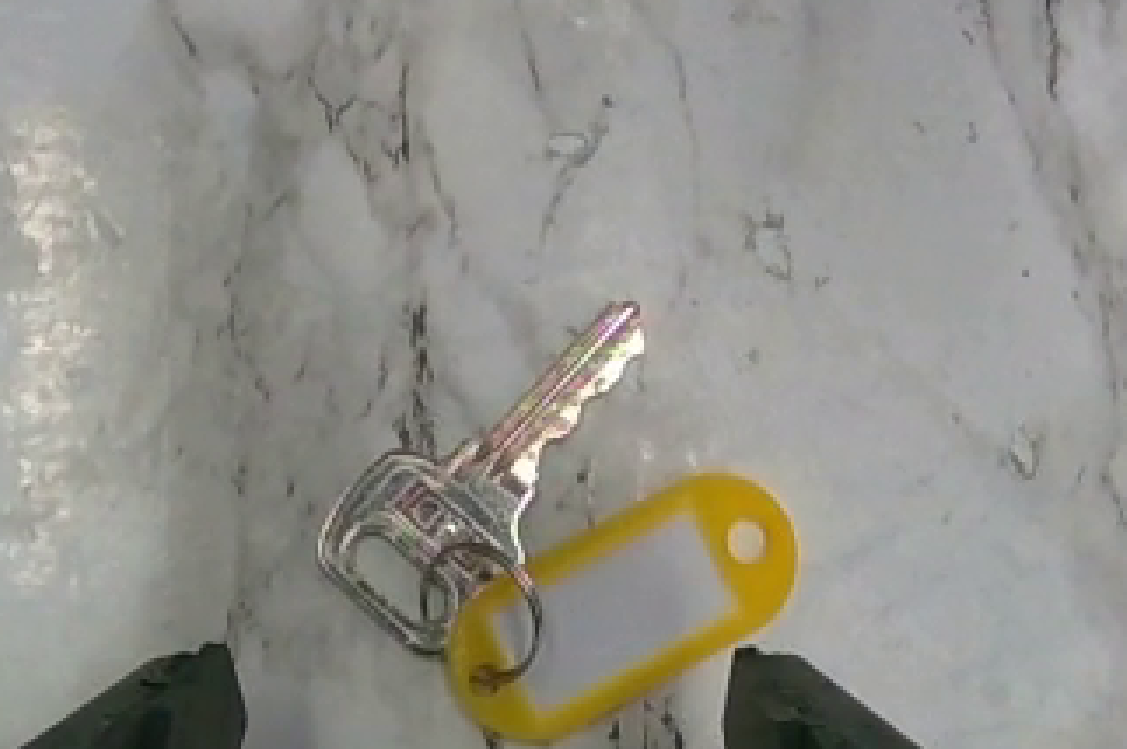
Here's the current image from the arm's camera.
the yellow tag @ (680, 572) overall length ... 1.9 inches
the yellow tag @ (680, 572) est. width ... 0.9 inches
